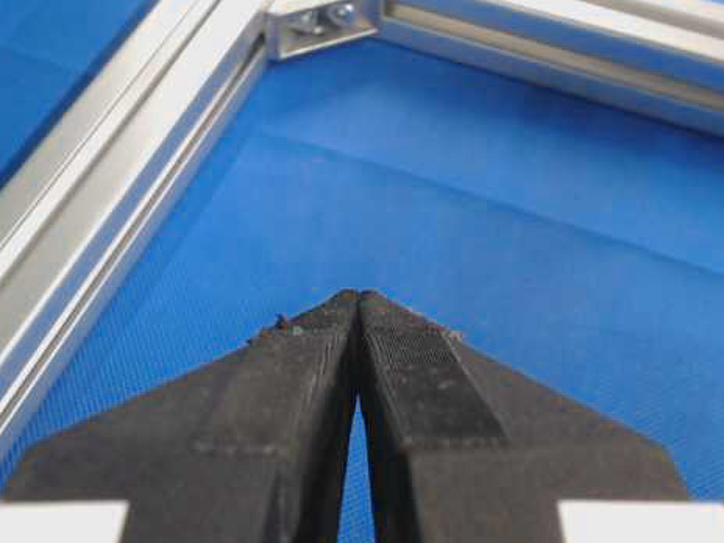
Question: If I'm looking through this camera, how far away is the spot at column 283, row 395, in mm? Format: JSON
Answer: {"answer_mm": 93}

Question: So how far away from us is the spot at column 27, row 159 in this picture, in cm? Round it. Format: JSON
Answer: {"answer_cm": 29}

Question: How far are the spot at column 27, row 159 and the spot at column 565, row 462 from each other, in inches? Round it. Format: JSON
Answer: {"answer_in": 10}

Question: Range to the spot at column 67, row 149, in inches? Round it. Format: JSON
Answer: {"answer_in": 10}

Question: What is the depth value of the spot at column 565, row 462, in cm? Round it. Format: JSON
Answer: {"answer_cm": 7}

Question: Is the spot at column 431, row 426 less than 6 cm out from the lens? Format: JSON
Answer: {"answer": false}

